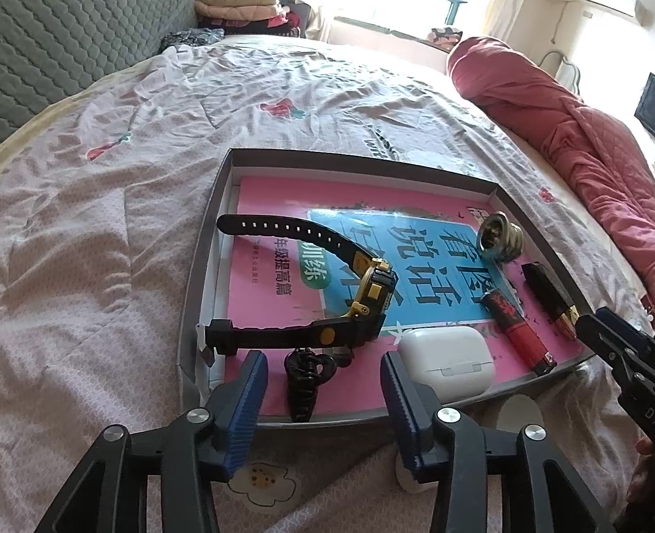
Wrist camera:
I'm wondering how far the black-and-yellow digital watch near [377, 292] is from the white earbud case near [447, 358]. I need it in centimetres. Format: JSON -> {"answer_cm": 5.4}
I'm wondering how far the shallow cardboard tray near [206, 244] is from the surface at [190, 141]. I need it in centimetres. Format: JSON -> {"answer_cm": 20.0}
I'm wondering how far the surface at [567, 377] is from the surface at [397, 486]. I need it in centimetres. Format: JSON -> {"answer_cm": 17.2}
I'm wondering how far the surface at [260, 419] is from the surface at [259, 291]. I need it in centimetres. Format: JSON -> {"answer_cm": 7.9}
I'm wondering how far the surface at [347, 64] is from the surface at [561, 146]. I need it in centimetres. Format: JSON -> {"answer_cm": 71.7}
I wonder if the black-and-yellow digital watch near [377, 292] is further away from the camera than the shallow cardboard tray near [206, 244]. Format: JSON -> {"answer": false}
